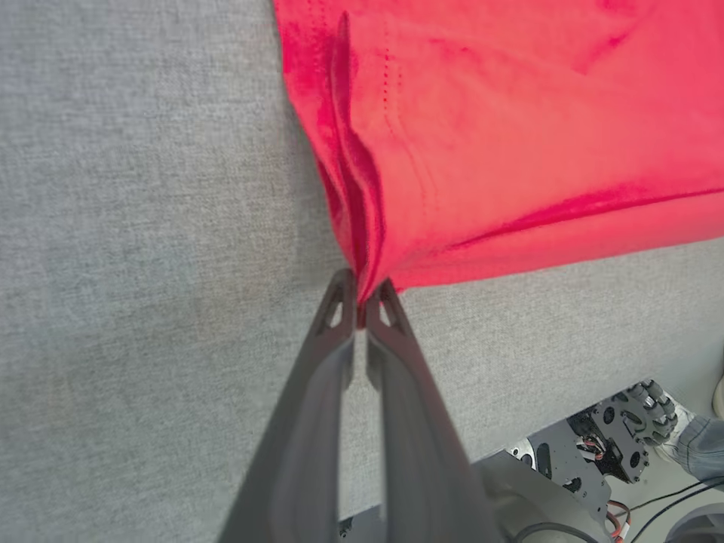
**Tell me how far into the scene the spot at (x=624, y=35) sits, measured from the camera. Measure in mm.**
Roughly 173 millimetres.

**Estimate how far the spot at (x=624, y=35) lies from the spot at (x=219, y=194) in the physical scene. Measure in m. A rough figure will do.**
I'd say 0.20 metres.

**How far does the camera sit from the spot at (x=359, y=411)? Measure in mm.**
About 152 millimetres.

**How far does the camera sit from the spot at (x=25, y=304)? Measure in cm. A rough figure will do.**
About 10 centimetres.

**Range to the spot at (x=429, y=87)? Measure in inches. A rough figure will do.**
About 5 inches from the camera.

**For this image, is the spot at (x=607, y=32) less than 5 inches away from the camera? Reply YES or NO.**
NO

